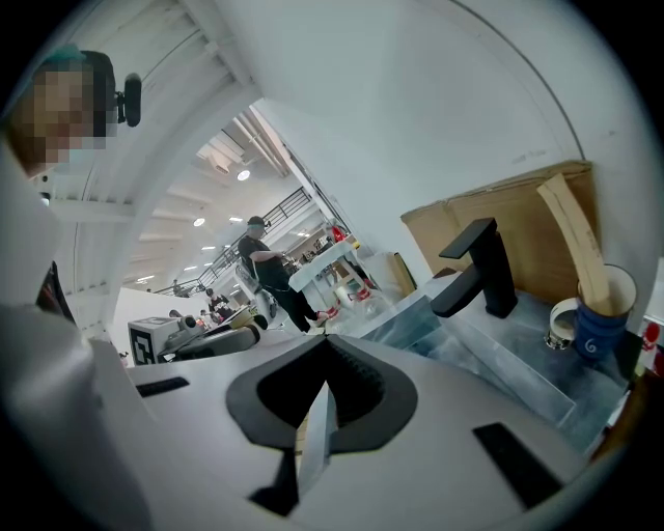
Question: distance camera point (382, 184)
Answer: 0.61 metres

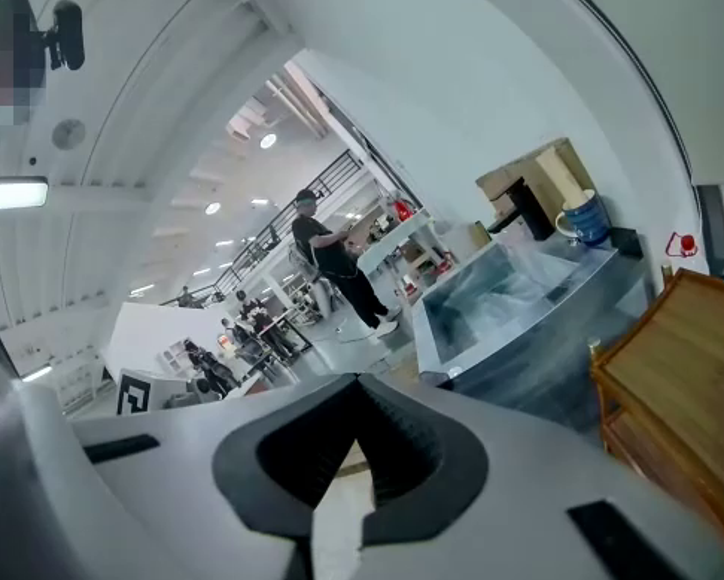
Question: distance camera point (535, 202)
Answer: 0.46 metres

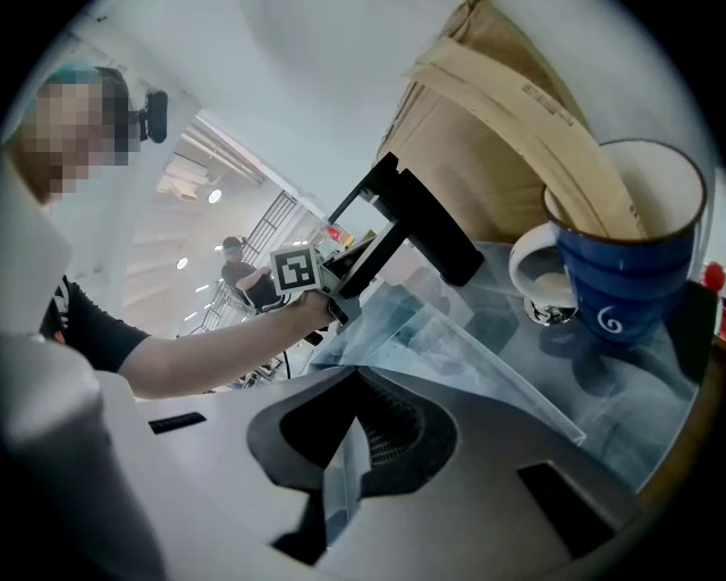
Question: distance camera point (444, 285)
Answer: 0.23 metres

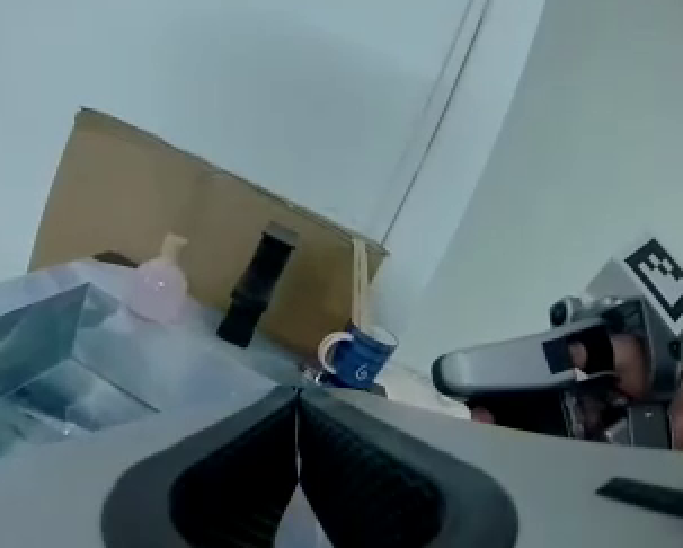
Question: distance camera point (490, 319)
Answer: 0.85 metres

